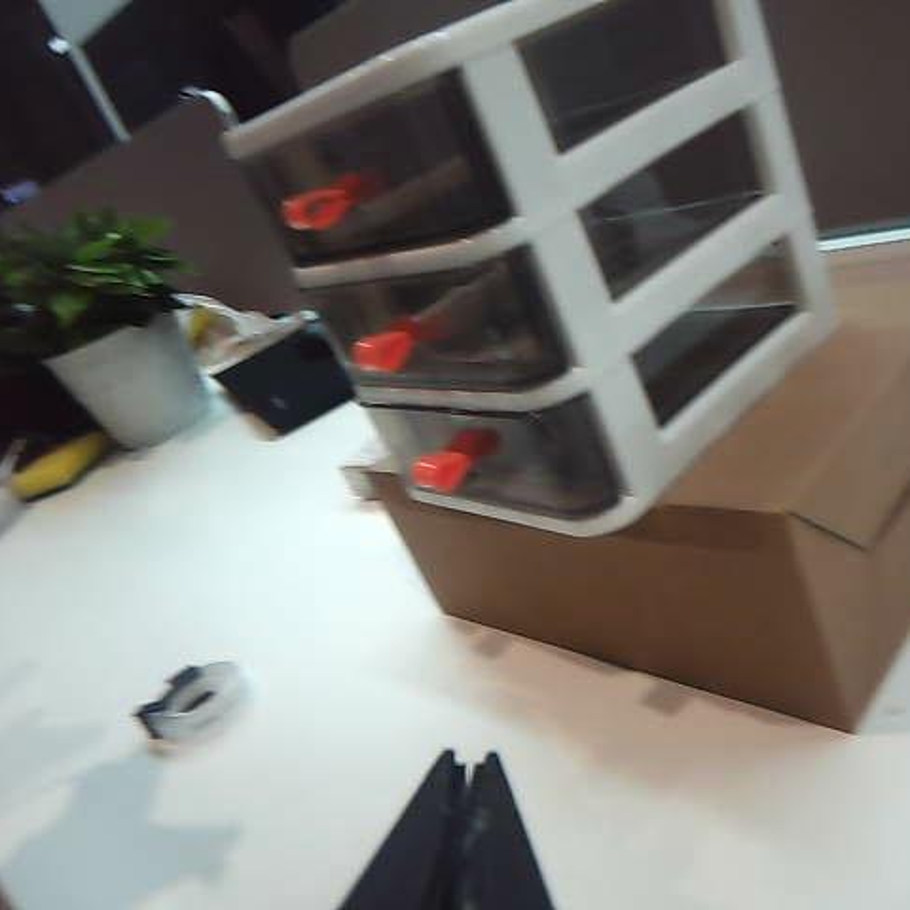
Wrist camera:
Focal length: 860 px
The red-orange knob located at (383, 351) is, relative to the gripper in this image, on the left.
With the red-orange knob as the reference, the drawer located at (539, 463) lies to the right in the picture.
